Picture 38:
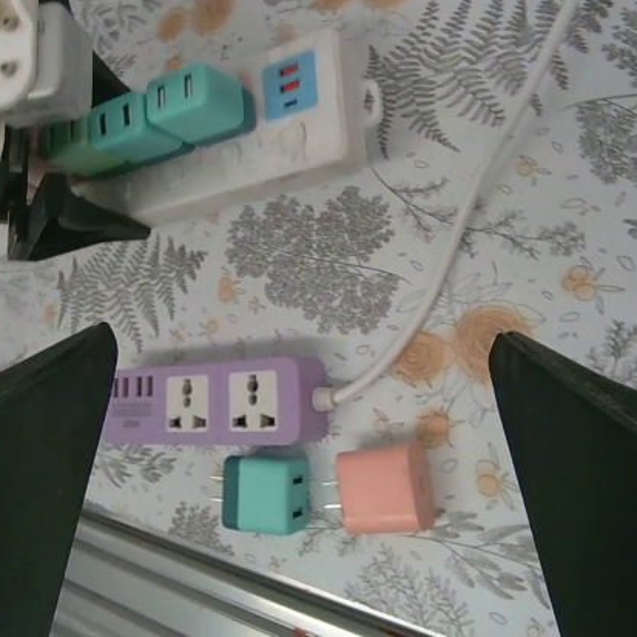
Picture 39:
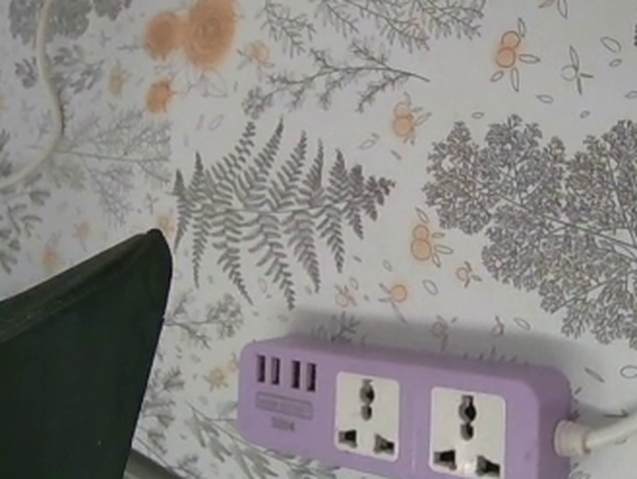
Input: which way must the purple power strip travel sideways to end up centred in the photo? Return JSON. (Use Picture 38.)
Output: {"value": "right"}
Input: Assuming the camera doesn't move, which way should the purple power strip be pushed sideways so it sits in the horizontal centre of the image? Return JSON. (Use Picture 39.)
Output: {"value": "left"}
